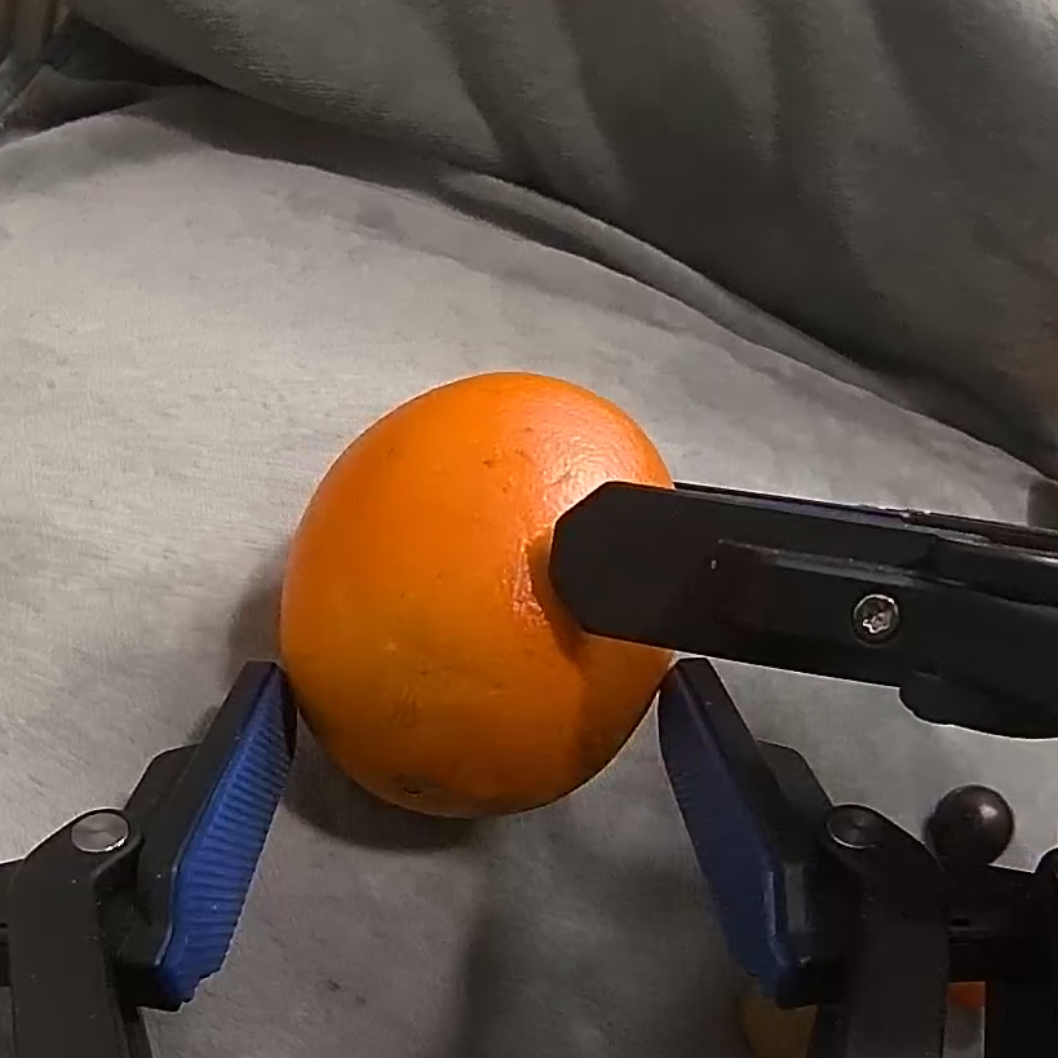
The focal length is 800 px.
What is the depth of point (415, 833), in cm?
13.1
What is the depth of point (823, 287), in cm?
29.1
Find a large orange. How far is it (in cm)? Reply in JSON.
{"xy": [439, 669], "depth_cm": 10.0}
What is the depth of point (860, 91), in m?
0.222
